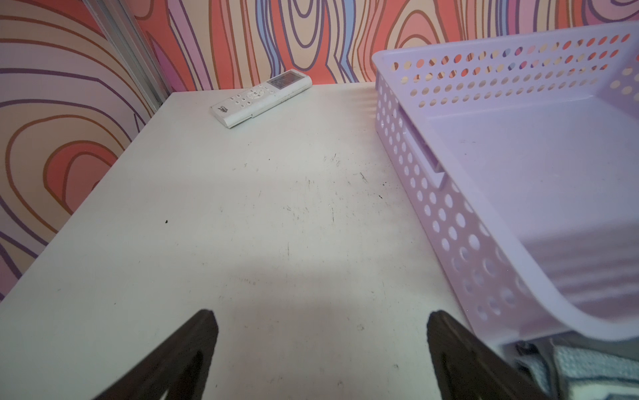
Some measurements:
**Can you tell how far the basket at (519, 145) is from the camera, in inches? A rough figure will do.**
Depth: 10 in.

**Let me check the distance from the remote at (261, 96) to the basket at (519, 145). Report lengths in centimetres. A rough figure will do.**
Looks like 34 cm.

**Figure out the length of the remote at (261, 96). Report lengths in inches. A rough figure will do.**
It's about 6 in long.

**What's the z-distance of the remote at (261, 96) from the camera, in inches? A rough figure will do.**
Maybe 13 in.

